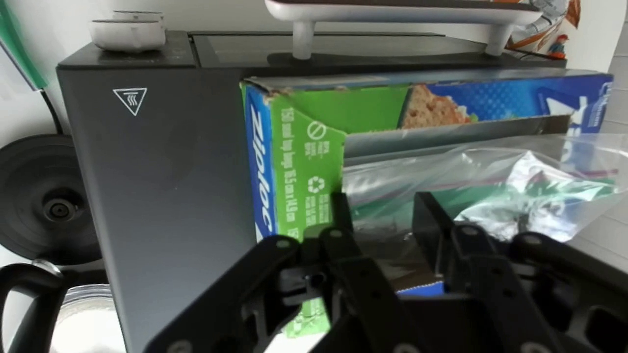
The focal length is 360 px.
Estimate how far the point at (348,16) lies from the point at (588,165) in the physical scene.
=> About 15.8 cm
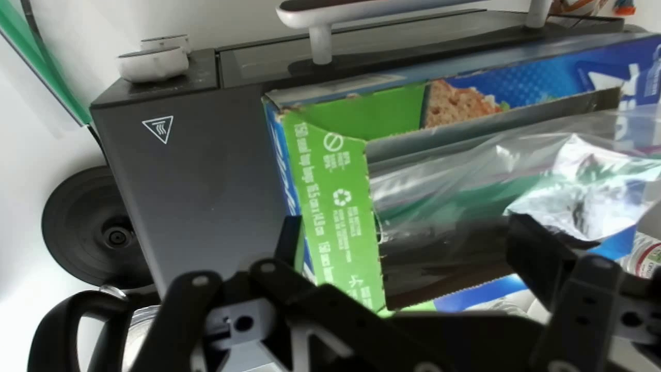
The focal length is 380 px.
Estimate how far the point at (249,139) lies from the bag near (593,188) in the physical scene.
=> About 19.1 cm
